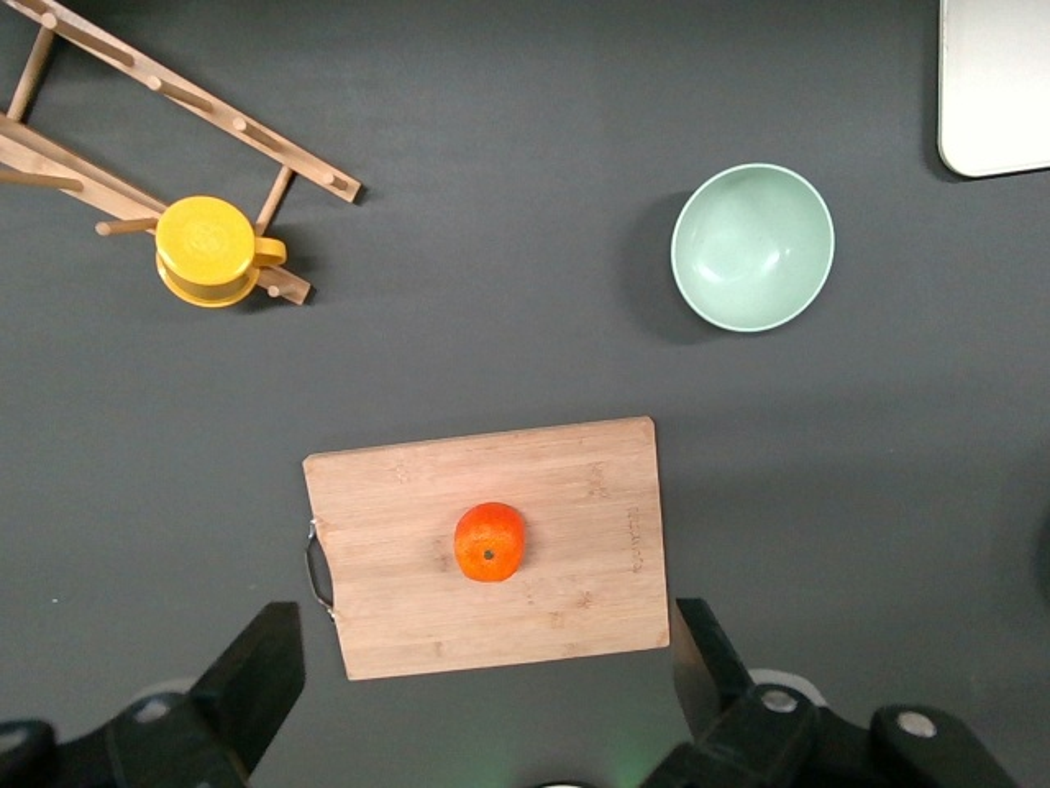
**If both sat the same distance from one lamp, which of the cutting board @ (x=584, y=595) or the orange @ (x=489, y=532) would cast the larger shadow?**
the cutting board

**Is it a mistake to think the orange @ (x=489, y=532) is smaller in real life than the pale green bowl @ (x=752, y=242)?**
no

